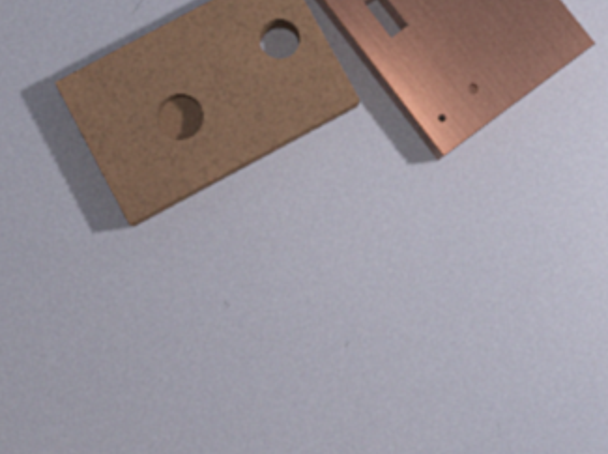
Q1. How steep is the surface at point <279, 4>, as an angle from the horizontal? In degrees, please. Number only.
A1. 0

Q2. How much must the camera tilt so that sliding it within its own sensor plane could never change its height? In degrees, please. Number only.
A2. 4

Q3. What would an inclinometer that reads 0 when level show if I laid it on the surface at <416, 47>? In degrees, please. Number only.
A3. 0

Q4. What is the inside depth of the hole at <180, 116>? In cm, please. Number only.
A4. 1.1

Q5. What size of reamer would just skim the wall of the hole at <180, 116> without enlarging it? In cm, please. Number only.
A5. 2.3

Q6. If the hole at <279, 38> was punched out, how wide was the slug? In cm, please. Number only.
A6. 2.0

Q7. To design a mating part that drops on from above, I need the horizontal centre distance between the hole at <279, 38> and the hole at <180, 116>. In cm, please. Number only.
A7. 6.3

